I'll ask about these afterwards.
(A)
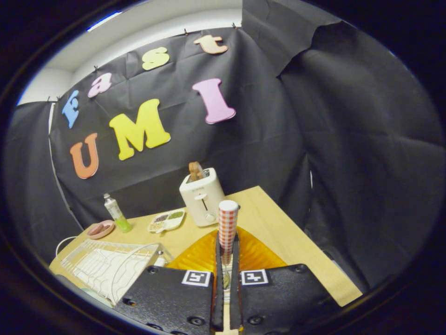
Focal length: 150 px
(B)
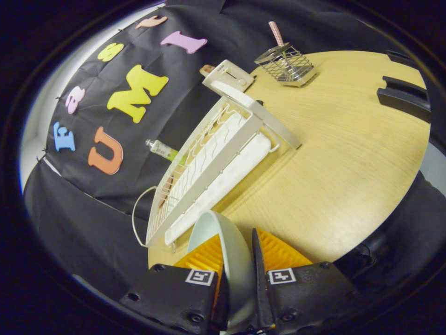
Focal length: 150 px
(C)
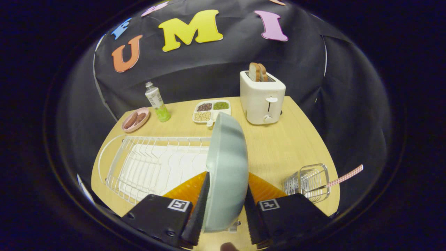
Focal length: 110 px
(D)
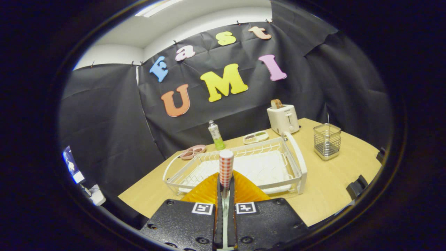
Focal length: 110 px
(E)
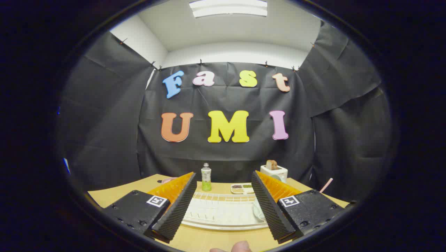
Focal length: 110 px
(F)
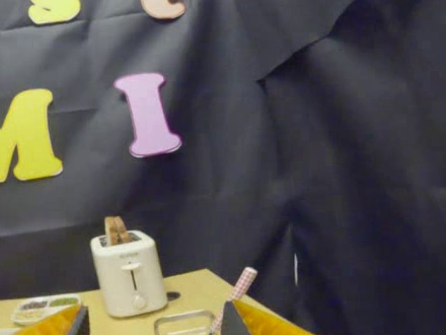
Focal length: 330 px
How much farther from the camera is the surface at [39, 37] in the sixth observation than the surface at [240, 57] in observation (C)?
40.3 cm

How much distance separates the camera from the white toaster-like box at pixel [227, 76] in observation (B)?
Roughly 44.6 cm

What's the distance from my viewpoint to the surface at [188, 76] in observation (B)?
Roughly 70.1 cm

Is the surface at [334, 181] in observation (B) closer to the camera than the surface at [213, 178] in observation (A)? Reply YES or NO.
YES

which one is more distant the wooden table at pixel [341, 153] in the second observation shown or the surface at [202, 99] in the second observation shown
The surface at [202, 99] in the second observation shown

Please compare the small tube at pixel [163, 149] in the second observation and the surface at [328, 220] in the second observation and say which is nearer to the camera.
The surface at [328, 220] in the second observation

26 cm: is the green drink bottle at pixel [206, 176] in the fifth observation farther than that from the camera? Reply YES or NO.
YES

